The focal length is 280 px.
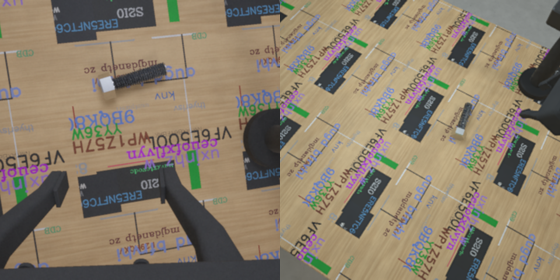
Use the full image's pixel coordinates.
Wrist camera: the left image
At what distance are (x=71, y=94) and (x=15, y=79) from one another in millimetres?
78

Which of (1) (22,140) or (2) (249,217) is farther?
(2) (249,217)

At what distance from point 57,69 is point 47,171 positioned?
145 millimetres

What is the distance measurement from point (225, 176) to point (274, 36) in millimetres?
229

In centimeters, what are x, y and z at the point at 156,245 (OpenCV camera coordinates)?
(2.5, 15.7, 42.1)

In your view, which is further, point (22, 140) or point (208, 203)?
point (208, 203)

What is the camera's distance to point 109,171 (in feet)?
1.347

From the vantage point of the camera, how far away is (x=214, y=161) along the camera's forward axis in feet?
1.394

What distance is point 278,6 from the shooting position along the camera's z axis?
0.427 m

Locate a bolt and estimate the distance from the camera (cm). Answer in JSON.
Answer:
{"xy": [129, 79], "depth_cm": 38.6}

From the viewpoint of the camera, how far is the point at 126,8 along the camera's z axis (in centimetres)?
40.6

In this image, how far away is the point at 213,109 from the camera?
0.422 meters

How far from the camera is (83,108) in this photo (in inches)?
15.92

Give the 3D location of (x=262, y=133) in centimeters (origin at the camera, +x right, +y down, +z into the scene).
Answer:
(18.0, -1.0, 41.0)

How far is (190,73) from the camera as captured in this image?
1.369ft

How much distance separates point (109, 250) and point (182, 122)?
217mm

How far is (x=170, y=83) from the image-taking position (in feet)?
1.361
